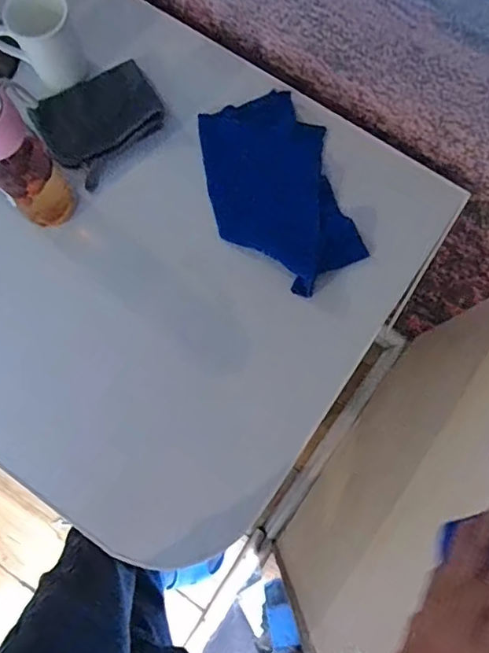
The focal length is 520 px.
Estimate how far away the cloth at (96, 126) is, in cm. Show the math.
Endpoints: (53, 156), (153, 86)
True span ≈ 15.8 cm
Span in the image = sqrt((153 - 53)^2 + (156 - 86)^2) = 122 px
Depth = focal length * true span / span in the image = 520 * 15.8 / 122 = 67.3 cm
